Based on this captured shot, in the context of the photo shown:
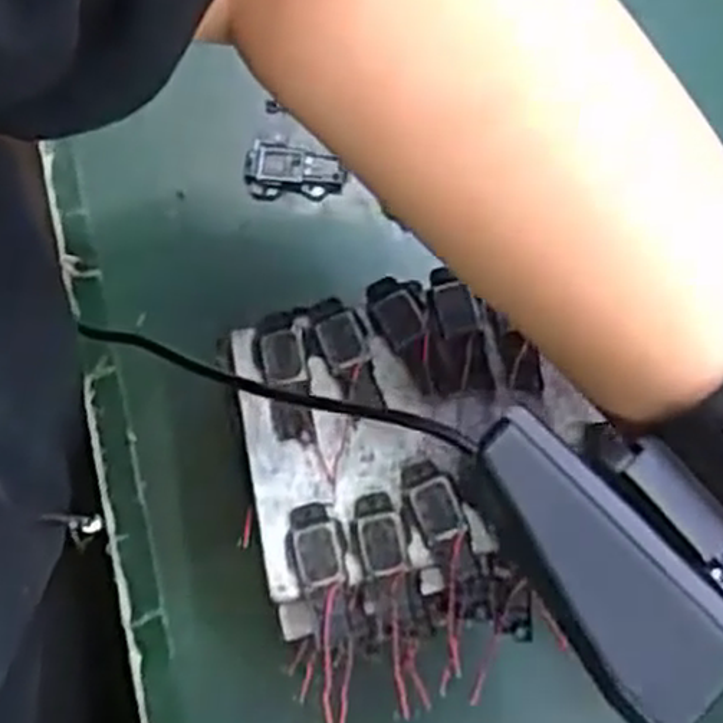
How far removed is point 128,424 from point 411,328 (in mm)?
115

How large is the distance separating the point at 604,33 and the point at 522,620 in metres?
0.175

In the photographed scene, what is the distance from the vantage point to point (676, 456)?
224 millimetres

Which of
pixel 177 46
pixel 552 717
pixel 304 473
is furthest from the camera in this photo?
pixel 552 717

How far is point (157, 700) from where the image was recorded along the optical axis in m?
0.358

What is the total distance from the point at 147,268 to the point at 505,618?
0.184 m

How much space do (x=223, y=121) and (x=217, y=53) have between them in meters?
0.026

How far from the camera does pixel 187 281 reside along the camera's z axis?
390 millimetres

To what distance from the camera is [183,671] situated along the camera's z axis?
36.0cm

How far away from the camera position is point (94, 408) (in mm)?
377

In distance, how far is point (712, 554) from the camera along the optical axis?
0.220 metres

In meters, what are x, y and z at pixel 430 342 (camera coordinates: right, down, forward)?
(0.022, -0.007, 0.317)

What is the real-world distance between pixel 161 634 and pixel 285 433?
0.093 meters

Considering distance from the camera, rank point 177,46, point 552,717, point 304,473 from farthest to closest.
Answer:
point 552,717 → point 304,473 → point 177,46

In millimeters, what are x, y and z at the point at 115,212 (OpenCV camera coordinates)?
(-94, -58, 395)

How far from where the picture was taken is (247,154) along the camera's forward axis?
39.1 cm

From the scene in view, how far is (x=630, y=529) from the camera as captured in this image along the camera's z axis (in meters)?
0.222

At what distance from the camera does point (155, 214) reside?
0.395 m

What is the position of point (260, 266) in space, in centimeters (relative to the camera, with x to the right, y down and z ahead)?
(-3.8, -3.7, 39.0)

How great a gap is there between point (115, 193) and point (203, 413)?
0.092 metres

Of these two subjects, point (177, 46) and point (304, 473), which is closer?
point (177, 46)
